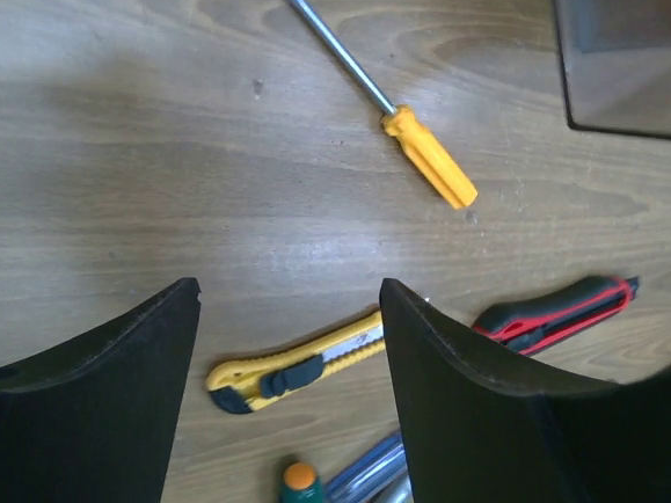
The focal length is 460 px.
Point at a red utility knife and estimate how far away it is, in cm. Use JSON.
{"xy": [526, 326], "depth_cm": 29.4}
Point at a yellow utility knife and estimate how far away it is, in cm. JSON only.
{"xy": [242, 386], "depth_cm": 23.1}
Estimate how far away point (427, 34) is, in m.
0.228
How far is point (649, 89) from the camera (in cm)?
14.1
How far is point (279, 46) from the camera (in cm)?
20.2
